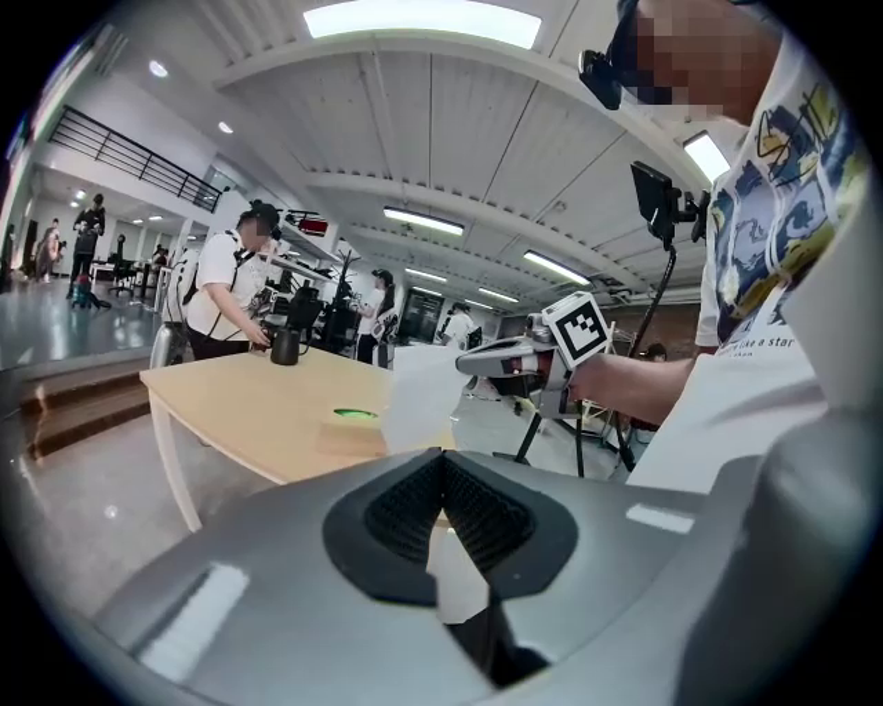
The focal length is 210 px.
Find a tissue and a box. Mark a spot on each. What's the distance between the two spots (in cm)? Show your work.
Tissue: at (421, 401), depth ≈ 28.0 cm
Box: at (352, 437), depth ≈ 42.5 cm
Gap across the image ≈ 21.2 cm
Depth gap = 42.5 − 28.0 = 14.5 cm
Straight-line distance = √(gap across the image² + depth gap²) = √(21.2² + 14.5²) = 25.7 cm
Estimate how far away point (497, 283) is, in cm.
491.1
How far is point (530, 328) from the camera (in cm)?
27.7
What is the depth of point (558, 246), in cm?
253.1
